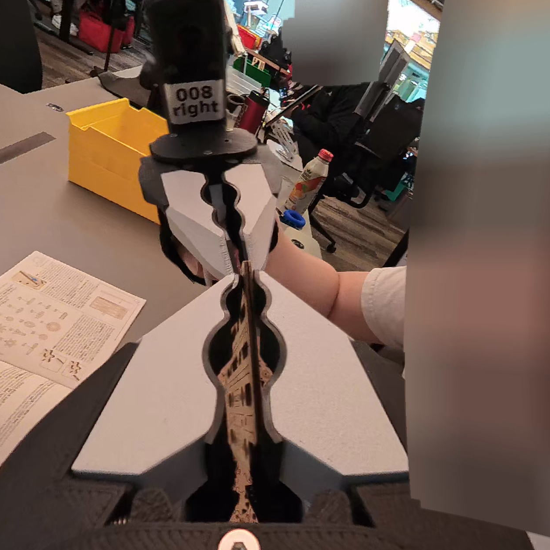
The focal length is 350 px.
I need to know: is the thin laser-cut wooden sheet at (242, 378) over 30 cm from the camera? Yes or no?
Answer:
No
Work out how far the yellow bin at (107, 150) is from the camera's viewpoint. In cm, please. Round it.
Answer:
52 cm
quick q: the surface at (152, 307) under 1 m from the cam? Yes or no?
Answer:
Yes
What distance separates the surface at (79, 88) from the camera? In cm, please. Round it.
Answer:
98 cm
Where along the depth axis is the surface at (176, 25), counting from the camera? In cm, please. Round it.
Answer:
21 cm
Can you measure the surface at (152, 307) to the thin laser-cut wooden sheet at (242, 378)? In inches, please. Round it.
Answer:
13 in
